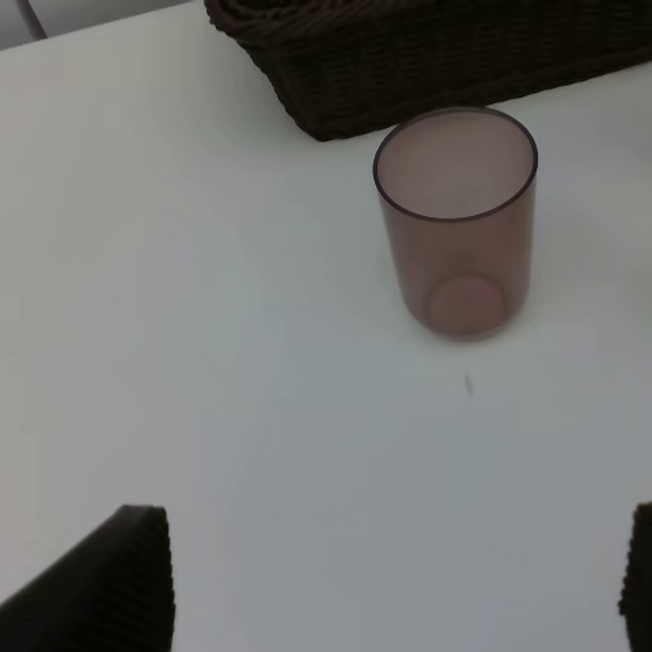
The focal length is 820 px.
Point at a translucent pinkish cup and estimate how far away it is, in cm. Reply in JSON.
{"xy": [455, 170], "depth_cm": 37.3}
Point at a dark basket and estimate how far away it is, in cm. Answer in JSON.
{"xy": [352, 67], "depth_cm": 43.7}
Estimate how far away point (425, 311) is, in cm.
38.2
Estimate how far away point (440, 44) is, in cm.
44.2
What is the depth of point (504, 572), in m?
0.333
